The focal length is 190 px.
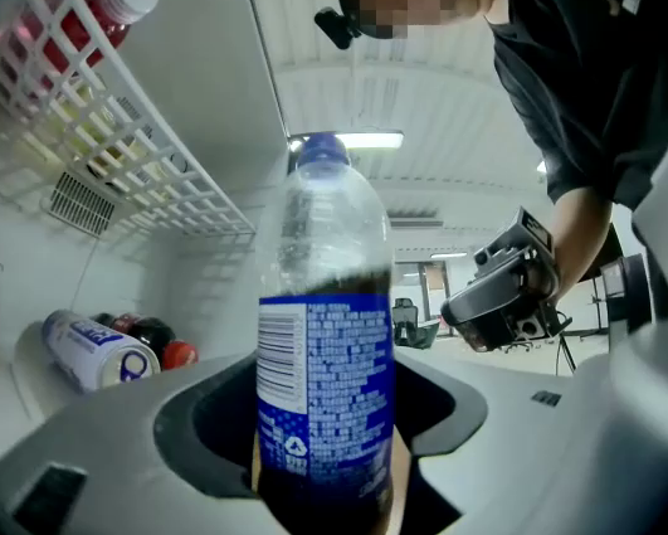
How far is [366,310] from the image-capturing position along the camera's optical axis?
79 mm

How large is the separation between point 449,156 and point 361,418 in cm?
347.6

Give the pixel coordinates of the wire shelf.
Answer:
(102, 116)

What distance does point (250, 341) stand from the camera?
0.24 metres

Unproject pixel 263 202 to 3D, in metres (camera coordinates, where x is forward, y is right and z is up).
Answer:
(0.296, -0.118, 0.111)

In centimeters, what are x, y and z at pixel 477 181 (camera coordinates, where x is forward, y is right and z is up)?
(297.7, 274.4, 158.6)

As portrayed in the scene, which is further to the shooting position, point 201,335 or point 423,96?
point 423,96

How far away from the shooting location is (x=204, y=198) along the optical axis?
21.4cm

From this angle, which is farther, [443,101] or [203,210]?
[443,101]

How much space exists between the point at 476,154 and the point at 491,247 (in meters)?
3.41

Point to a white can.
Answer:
(88, 350)

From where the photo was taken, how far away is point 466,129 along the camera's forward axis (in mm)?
1941

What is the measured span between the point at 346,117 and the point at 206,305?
2.48m

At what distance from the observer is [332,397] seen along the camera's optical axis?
67mm

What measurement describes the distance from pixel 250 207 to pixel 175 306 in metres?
0.21

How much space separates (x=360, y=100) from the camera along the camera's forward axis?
1664 millimetres

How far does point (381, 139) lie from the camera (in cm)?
178.3

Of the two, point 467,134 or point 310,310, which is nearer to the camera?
point 310,310

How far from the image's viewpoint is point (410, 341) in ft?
11.02
